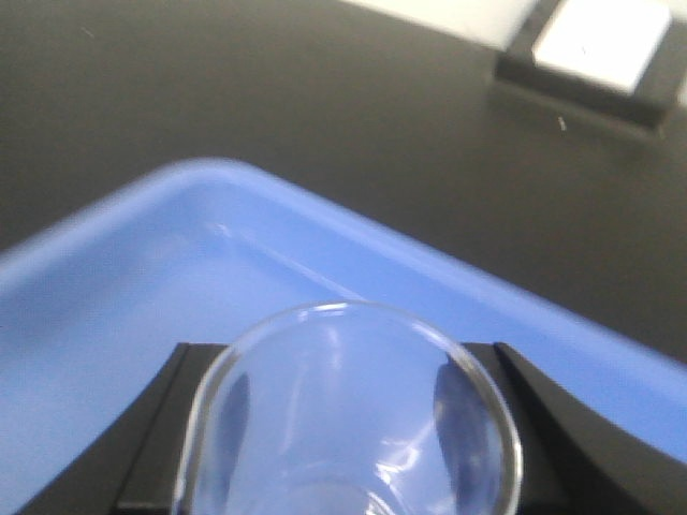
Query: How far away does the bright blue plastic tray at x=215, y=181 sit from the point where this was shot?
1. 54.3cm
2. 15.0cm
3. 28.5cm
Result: 3
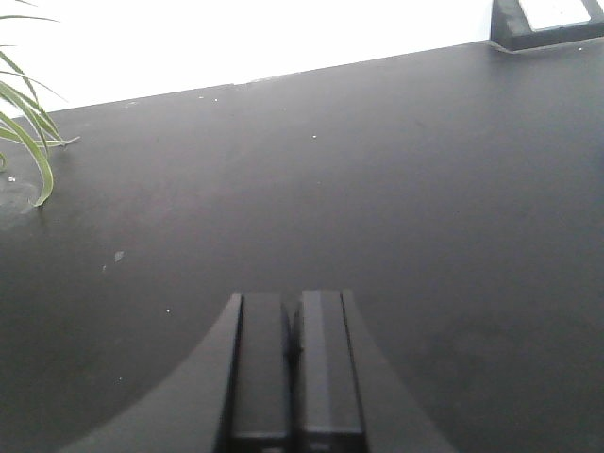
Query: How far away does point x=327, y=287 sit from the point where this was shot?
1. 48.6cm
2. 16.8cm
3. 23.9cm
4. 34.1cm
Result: 4
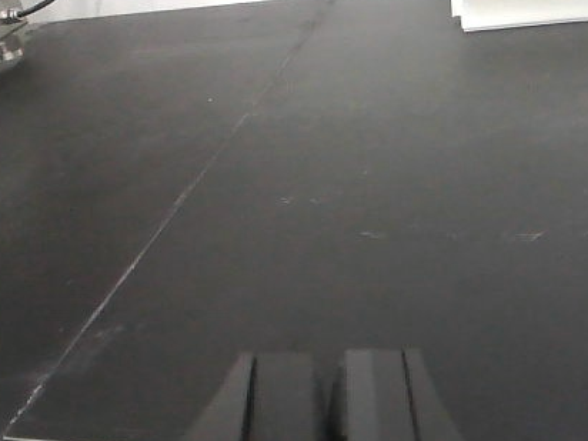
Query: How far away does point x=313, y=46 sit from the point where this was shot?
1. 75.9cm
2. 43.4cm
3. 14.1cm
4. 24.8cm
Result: 1
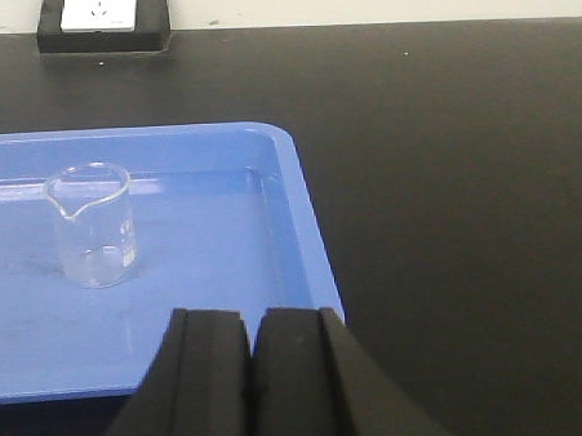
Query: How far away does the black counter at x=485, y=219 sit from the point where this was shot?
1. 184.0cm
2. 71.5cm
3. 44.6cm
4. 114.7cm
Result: 3
